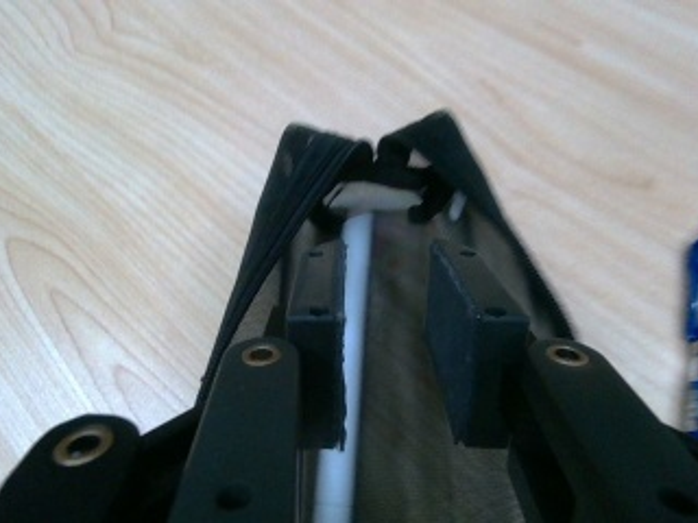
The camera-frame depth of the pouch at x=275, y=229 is 14 cm.
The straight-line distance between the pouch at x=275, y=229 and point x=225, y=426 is 8 cm.
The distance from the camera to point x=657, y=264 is 21 cm.
